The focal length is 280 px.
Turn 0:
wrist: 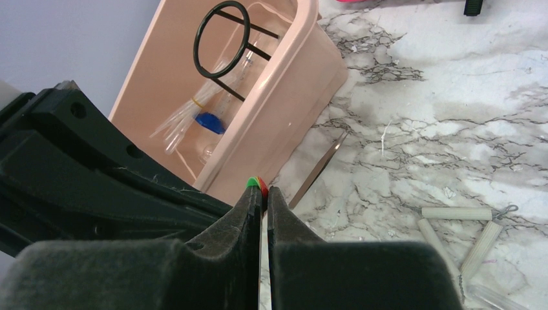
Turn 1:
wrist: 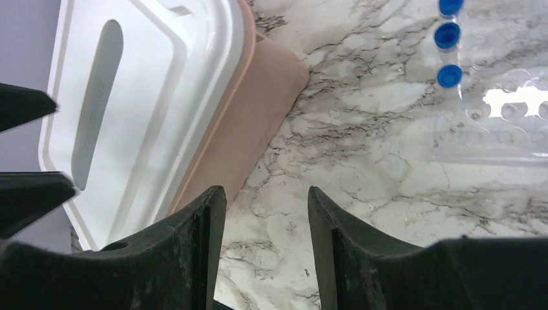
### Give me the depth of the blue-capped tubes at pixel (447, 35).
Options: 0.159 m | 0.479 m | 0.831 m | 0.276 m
0.159 m

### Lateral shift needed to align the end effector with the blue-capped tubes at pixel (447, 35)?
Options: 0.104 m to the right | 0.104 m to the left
0.104 m to the right

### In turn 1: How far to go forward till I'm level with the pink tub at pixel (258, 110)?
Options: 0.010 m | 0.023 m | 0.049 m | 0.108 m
0.108 m

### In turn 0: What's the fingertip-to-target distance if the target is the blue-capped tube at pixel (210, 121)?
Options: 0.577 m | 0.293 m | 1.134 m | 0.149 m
0.293 m

